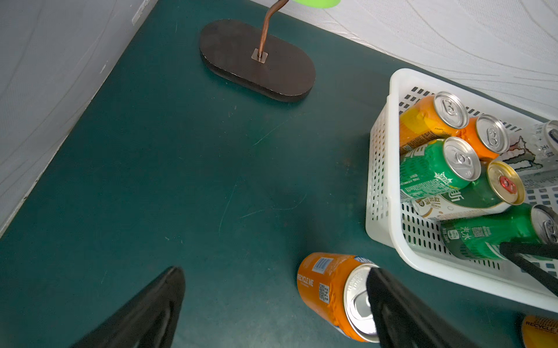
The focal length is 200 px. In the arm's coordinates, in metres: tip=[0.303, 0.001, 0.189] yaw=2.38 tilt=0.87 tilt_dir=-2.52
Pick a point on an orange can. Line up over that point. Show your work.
Orange can: at (332, 276)
Spot straight below the gripper: (247, 262)
Gap right in the picture ≈ 0.070 m
Gap up in the picture ≈ -0.008 m
Picture right, in the arm's axes = (cos(yaw), sin(yaw)) = (cos(2.38), sin(2.38)) = (-0.724, 0.690)
Picture up, in the arm's axes = (-sin(yaw), cos(yaw)) = (-0.690, -0.724)
Move = gap right * picture right + gap up * picture up = 0.070 * (-0.724, 0.690) + (-0.008) * (-0.690, -0.724) = (-0.045, 0.054) m
Goal = tip + move = (0.303, 0.001) + (-0.045, 0.054) = (0.258, 0.055) m
Length of the move = sqrt((-0.045)^2 + 0.054^2) = 0.070 m
Lined up before the move (within 0.02 m)? 0.070 >= 0.02, so no
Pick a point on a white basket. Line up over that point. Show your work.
White basket: at (396, 226)
Spot straight below the gripper: (247, 262)
Gap right in the picture ≈ 0.145 m
Gap up in the picture ≈ 0.035 m
Picture right, in the arm's axes = (cos(yaw), sin(yaw)) = (cos(2.38), sin(2.38)) = (-0.724, 0.690)
Picture up, in the arm's axes = (-sin(yaw), cos(yaw)) = (-0.690, -0.724)
Move = gap right * picture right + gap up * picture up = 0.145 * (-0.724, 0.690) + 0.035 * (-0.690, -0.724) = (-0.129, 0.075) m
Goal = tip + move = (0.303, 0.001) + (-0.129, 0.075) = (0.174, 0.076) m
Length of the move = sqrt((-0.129)^2 + 0.075^2) = 0.149 m
Lined up before the move (within 0.02 m)? 0.149 >= 0.02, so no
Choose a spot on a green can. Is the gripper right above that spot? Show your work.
Green can: at (438, 168)
Spot straight below the gripper: (247, 262)
Gap right in the picture ≈ 0.215 m
Gap up in the picture ≈ 0.098 m
Picture right, in the arm's axes = (cos(yaw), sin(yaw)) = (cos(2.38), sin(2.38)) = (-0.724, 0.690)
Picture up, in the arm's axes = (-sin(yaw), cos(yaw)) = (-0.690, -0.724)
Move = gap right * picture right + gap up * picture up = 0.215 * (-0.724, 0.690) + 0.098 * (-0.690, -0.724) = (-0.223, 0.077) m
Goal = tip + move = (0.303, 0.001) + (-0.223, 0.077) = (0.080, 0.078) m
Length of the move = sqrt((-0.223)^2 + 0.077^2) = 0.236 m
Lined up (within 0.02 m)? 0.236 >= 0.02, so no
